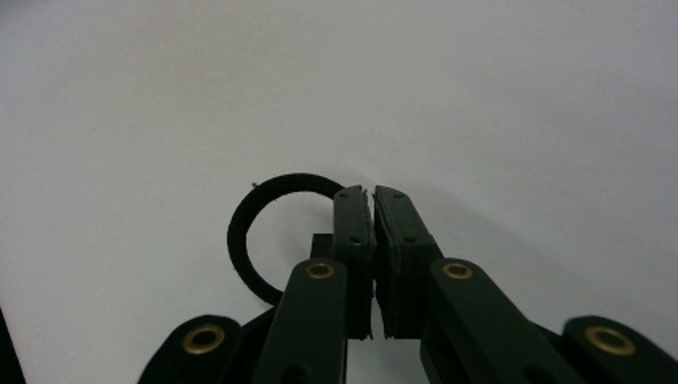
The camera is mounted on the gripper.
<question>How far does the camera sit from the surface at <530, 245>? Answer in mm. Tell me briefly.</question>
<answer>The surface at <530, 245> sits 116 millimetres from the camera.</answer>
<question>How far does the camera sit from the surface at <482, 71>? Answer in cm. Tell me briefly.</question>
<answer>The camera sees the surface at <482, 71> at a depth of 15.2 centimetres.</answer>
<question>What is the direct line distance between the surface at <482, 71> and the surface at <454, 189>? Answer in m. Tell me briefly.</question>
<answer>Straight-line distance, the surface at <482, 71> to the surface at <454, 189>: 0.060 metres.</answer>
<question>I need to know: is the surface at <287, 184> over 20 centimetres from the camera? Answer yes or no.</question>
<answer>No</answer>
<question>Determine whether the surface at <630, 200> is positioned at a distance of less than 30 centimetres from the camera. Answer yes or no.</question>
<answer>Yes</answer>
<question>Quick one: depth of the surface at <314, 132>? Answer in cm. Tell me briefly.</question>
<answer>The surface at <314, 132> sits 15.6 centimetres from the camera.</answer>
